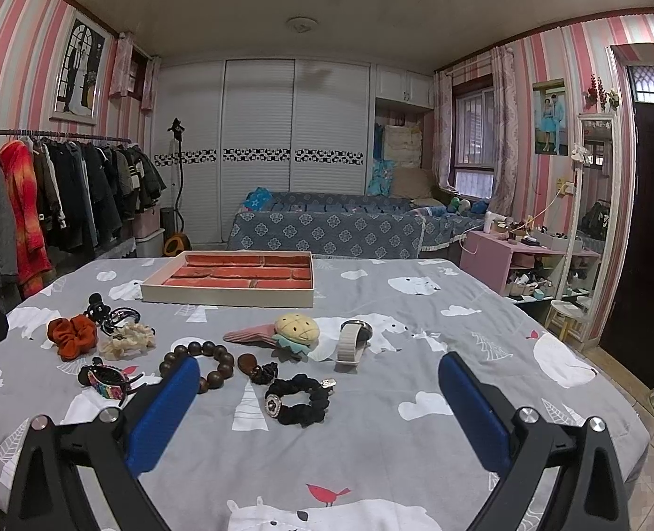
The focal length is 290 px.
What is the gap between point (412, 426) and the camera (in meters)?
0.24

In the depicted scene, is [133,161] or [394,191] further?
[394,191]

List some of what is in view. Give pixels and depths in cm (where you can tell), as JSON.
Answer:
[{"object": "charm", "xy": [300, 398]}, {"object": "plush hair clip", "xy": [293, 329], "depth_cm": 36.3}, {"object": "wooden bead bracelet", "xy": [204, 360]}]

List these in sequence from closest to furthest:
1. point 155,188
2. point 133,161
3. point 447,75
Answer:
point 133,161 → point 155,188 → point 447,75

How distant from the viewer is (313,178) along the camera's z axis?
371.8 cm

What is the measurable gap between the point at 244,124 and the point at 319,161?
1.12 metres

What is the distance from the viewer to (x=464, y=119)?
10.547 ft

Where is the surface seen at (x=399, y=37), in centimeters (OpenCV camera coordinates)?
(86.6, -265.8, 252.6)

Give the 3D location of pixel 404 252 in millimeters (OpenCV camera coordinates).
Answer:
(549, -92, 1998)

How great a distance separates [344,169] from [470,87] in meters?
2.08

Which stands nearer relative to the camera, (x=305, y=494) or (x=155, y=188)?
(x=305, y=494)

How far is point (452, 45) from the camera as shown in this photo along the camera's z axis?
242.7cm

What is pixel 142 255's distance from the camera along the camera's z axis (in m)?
2.66

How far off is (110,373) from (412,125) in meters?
4.52

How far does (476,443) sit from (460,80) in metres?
4.02

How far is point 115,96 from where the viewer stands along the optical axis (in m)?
2.02

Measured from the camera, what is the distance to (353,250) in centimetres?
193.3

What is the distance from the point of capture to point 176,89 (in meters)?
2.98
